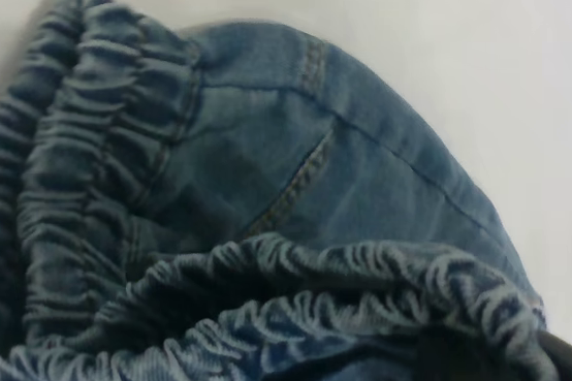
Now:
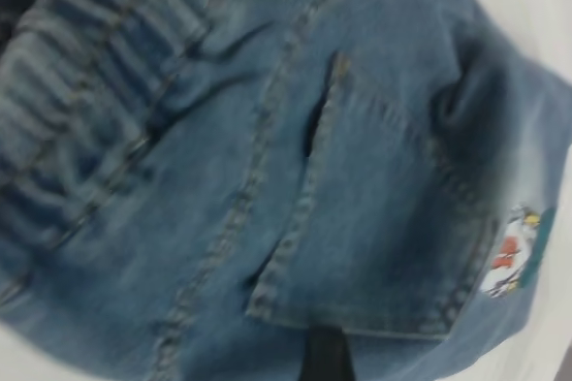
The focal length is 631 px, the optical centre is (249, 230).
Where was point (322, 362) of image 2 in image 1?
on the gripper
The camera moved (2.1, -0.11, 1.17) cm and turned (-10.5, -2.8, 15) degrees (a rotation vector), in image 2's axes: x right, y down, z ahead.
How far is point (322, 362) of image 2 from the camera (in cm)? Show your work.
Same point in image 1: it moves with the camera, so can't triangulate
Depth by eye ≈ 10.8 cm
